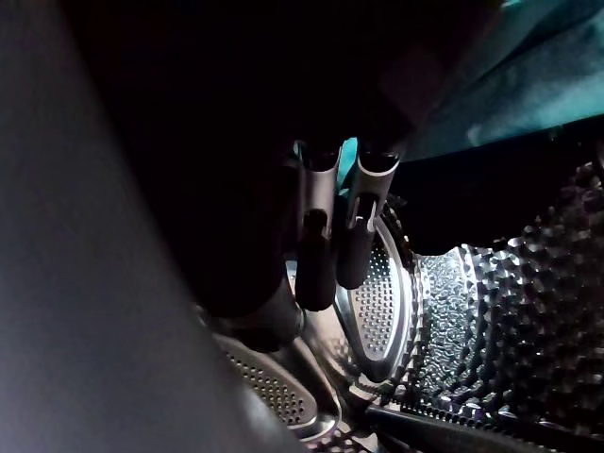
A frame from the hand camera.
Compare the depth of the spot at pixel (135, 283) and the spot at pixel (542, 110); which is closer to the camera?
spot at pixel (135, 283)
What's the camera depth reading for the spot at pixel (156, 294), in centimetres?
6.5
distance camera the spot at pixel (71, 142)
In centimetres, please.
4.1
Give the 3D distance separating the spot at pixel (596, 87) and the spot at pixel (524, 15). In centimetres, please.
4.5
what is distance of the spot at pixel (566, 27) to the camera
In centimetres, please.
10.8
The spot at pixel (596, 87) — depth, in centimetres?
12.1
